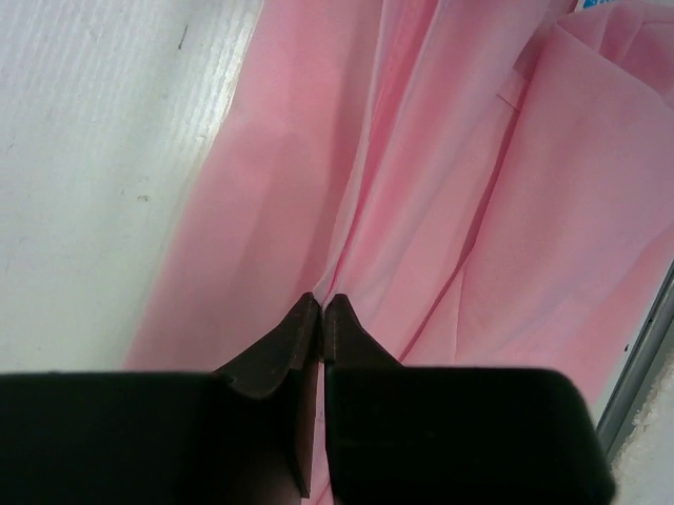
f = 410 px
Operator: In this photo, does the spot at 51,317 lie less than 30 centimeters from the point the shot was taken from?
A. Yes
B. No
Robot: A
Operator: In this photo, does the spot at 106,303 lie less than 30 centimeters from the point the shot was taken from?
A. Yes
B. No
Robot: A
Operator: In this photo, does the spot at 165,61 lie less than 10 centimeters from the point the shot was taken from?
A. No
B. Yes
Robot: A
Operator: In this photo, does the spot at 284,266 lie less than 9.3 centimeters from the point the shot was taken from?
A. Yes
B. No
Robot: B
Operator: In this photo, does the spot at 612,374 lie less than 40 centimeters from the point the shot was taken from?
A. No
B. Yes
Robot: B
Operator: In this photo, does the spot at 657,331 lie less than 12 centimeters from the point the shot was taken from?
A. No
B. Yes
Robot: A
